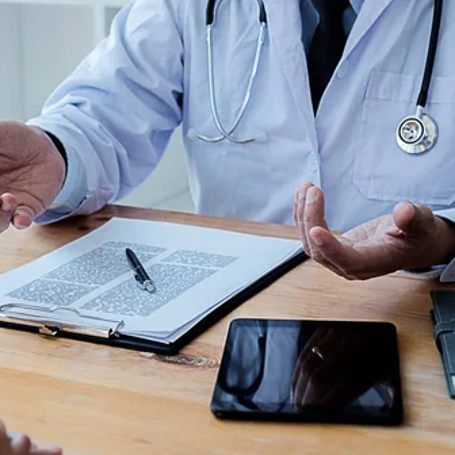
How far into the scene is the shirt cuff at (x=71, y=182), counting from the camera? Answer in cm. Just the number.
169.7
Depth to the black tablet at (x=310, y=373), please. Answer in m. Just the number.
1.293
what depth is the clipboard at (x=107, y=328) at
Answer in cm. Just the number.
137.4
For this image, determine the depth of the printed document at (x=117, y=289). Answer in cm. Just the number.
146.4
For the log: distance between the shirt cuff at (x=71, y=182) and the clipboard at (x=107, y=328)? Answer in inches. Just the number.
14.0
